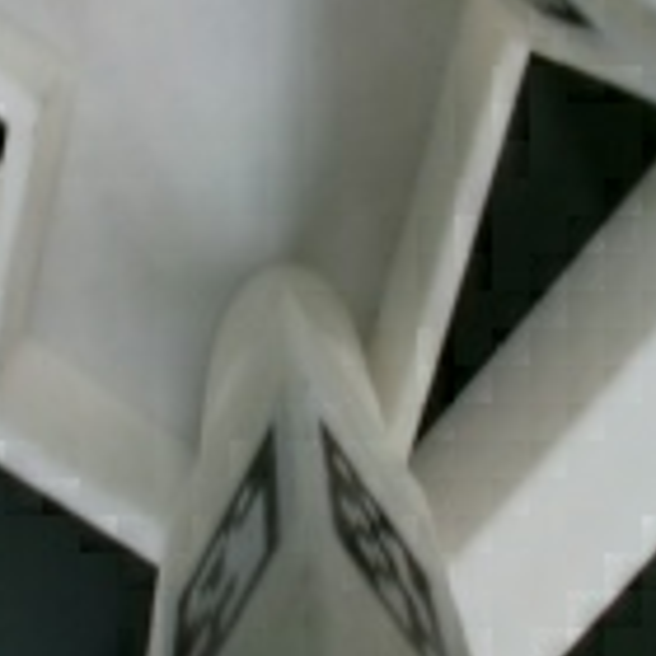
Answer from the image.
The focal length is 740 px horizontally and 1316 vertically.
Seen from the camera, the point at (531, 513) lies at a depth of 130 millimeters.
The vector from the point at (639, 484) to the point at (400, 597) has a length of 62 millimeters.
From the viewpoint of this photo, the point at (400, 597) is 88 millimeters away.
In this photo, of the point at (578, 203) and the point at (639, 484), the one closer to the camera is the point at (639, 484).
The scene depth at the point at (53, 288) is 143 millimeters.
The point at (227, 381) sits 131 millimeters from the camera.
